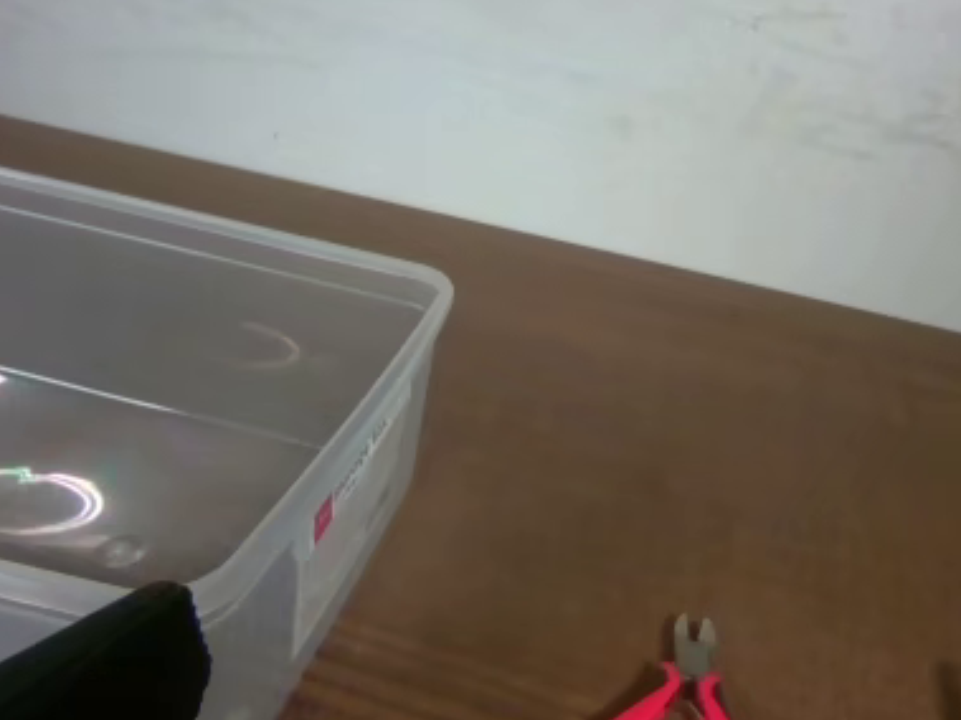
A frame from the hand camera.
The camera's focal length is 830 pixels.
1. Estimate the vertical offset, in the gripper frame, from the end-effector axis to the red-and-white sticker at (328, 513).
You'd move 8.1 centimetres down.
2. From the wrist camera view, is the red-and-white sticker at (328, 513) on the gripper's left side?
yep
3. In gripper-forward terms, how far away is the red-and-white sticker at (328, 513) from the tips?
It's 12.6 centimetres.
